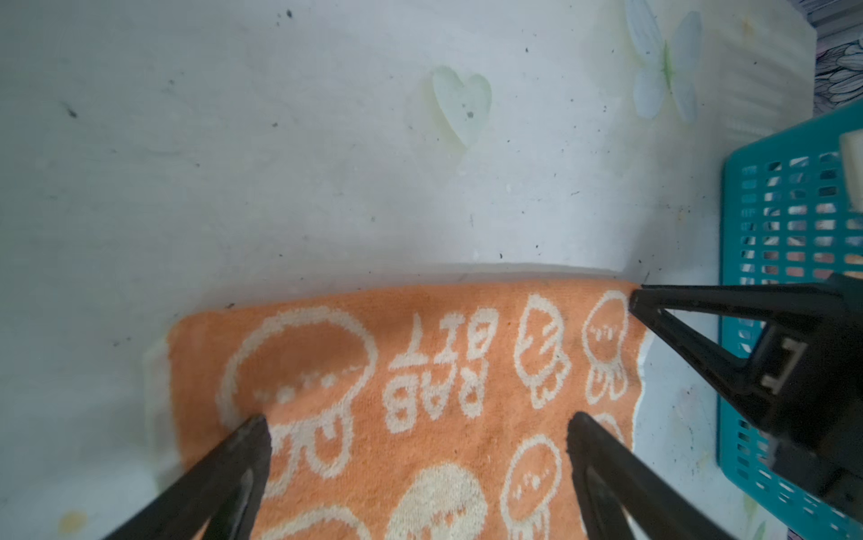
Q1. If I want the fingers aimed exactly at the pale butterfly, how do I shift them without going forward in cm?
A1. Right 18.3 cm; up 10.3 cm.

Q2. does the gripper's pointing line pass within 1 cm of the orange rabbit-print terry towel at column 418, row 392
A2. No.

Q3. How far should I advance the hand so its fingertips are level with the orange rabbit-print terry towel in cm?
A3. 3.4 cm.

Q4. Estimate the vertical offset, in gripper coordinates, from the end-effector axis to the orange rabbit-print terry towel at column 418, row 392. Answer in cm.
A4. Down 2.2 cm.

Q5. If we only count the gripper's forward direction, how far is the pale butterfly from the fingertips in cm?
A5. 19.1 cm.

